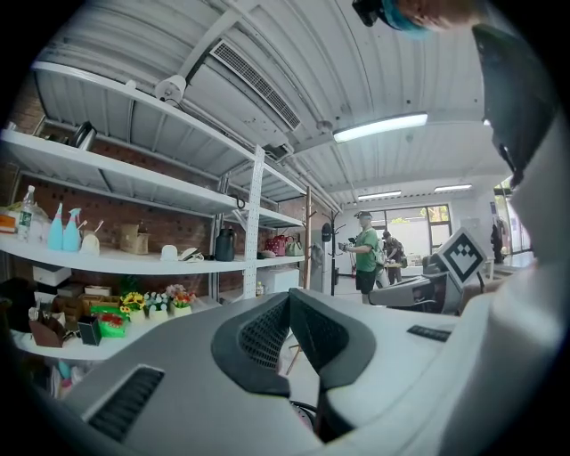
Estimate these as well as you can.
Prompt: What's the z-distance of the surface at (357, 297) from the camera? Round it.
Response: about 273 cm

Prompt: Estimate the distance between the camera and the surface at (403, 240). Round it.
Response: about 409 cm

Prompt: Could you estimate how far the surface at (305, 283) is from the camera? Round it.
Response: about 115 cm

